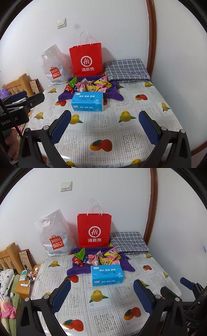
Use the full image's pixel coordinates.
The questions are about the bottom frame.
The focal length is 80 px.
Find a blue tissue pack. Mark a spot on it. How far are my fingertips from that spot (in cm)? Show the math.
Where the fingertips would meet: at (102, 278), depth ~ 13.1 cm
Blue tissue pack: at (107, 275), depth ~ 35.7 cm
Forward = object depth - fingertip depth = 35.7 - 13.1 = 22.6 cm
Right of the fingertips ~ 2.5 cm
Down from the fingertips ~ 4.5 cm
Total distance = sqrt(forward**2 + right**2 + down**2) = sqrt(22.6**2 + 2.5**2 + 4.5**2) = 23.2 cm
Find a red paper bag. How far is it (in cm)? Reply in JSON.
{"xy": [94, 230], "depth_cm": 51.2}
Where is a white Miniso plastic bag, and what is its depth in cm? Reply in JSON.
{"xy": [55, 236], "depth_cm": 43.2}
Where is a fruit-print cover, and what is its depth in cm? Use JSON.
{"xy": [101, 303], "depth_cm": 29.6}
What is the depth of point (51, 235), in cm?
42.0
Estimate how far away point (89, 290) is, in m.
0.349
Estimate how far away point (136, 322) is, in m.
0.223
